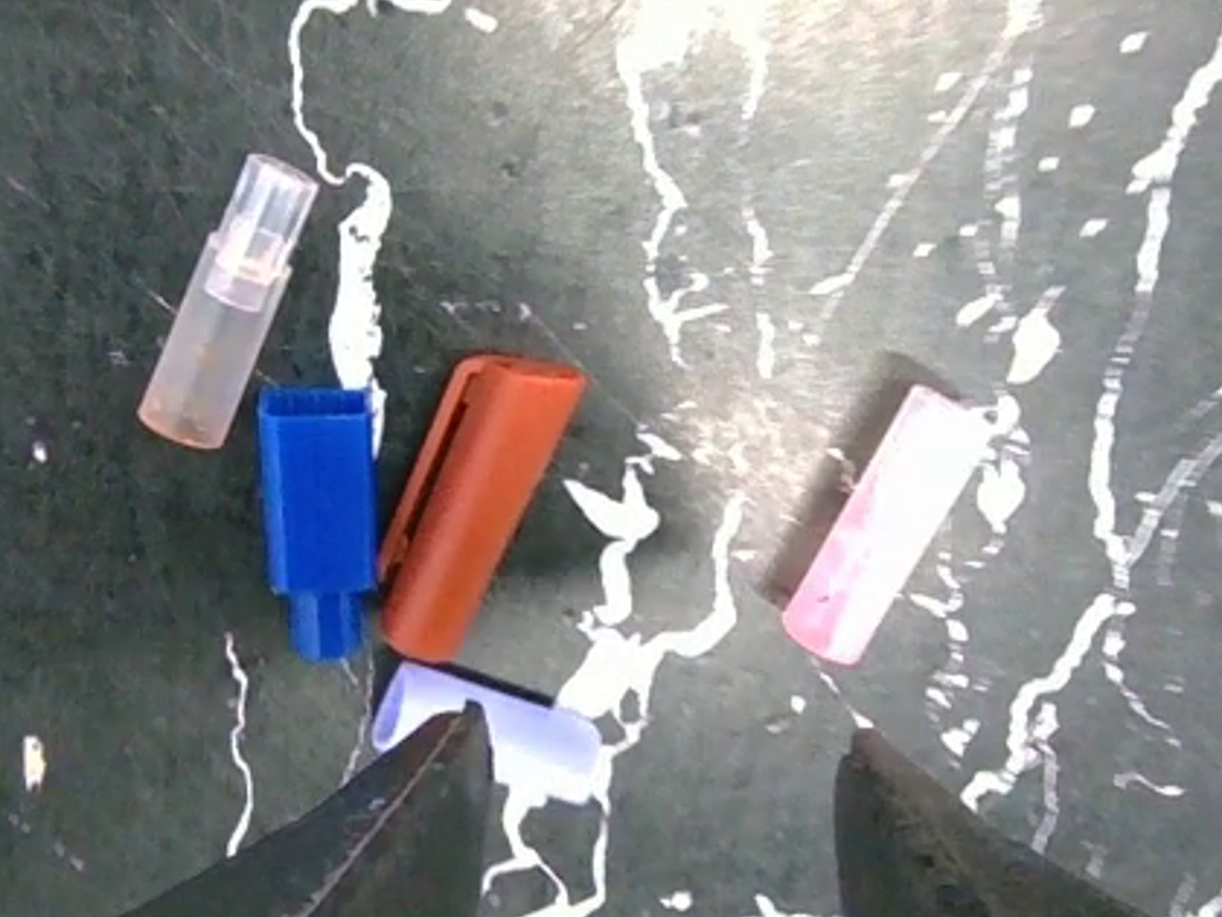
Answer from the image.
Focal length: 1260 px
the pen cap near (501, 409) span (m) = 0.041
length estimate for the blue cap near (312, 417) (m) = 0.034
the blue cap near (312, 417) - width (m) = 0.012
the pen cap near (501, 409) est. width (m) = 0.015
